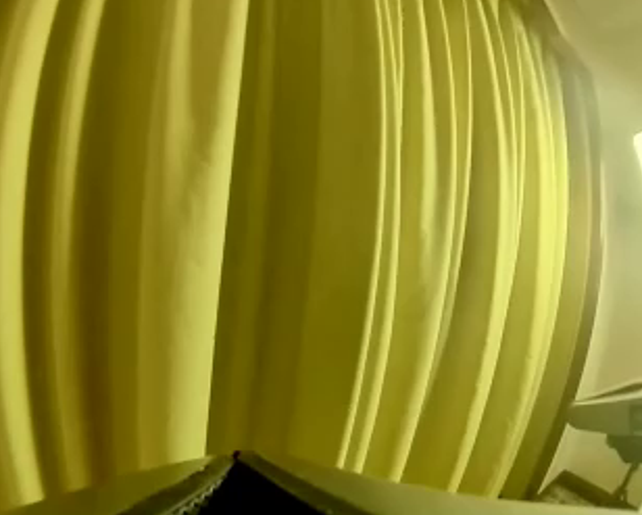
Kindly provide the distance between point (11, 503) and point (7, 53).
(A) 3.923 m
(B) 0.864 m
(C) 8.361 m
(D) 1.841 m
B
Camera-to-point (134, 326) range?
(A) 0.435 m
(B) 0.697 m
A
Point (474, 457) closer than 3 m to the lens?
(A) Yes
(B) No
A
Give me the range from the camera to point (149, 186).
(A) 0.812 m
(B) 0.434 m
B
How far does the camera sit from point (190, 184)?
(A) 0.272 m
(B) 0.452 m
B
Distance, point (190, 184) to point (149, 186)?
(A) 0.066 m
(B) 0.130 m
A
How far back from the lens is point (11, 503)?
(A) 0.311 m
(B) 0.197 m
A
Along the viewing direction, how far away is point (96, 413)?
(A) 0.425 m
(B) 0.275 m
(C) 0.178 m
(D) 0.658 m
A
